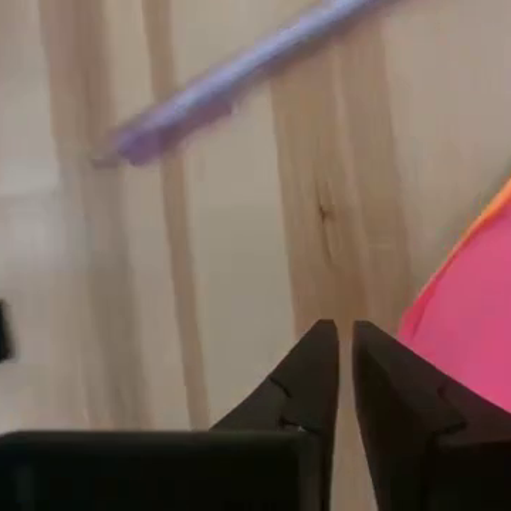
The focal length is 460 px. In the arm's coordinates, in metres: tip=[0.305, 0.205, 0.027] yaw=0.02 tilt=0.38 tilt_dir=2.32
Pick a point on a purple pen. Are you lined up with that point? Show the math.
Purple pen: pixel (244, 64)
Going straight down, the gripper lands at: (367, 306)
Offset right in the image ≈ -0.041 m
Offset up in the image ≈ 0.079 m
Image right, in the arm's axes = (cos(yaw), sin(yaw)) = (cos(0.02), sin(0.02)) = (1.000, 0.020)
Image up, in the arm's axes = (-sin(yaw), cos(yaw)) = (-0.020, 1.000)
Move = offset right × image right + offset up × image up = -0.041 × (1.000, 0.020) + 0.079 × (-0.020, 1.000) = (-0.043, 0.078) m
New position = tip + move = (0.305, 0.205) + (-0.043, 0.078) = (0.262, 0.283) m
Distance to move = √((-0.043)² + 0.078²) = 0.089 m
Lined up (within 0.02 m)? 0.089 ≥ 0.02, so no
